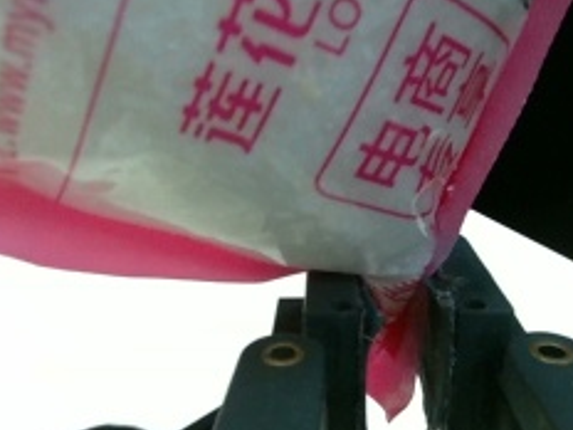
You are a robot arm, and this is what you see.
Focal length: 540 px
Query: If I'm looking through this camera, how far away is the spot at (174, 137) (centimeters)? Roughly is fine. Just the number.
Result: 7
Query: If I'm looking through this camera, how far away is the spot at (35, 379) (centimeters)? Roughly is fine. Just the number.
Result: 19
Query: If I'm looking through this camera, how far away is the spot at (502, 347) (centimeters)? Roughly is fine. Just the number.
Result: 7
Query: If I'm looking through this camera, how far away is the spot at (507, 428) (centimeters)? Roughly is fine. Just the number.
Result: 7
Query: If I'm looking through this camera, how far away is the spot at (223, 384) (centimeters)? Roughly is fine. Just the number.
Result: 20
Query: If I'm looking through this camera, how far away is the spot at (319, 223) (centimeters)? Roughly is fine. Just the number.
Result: 8
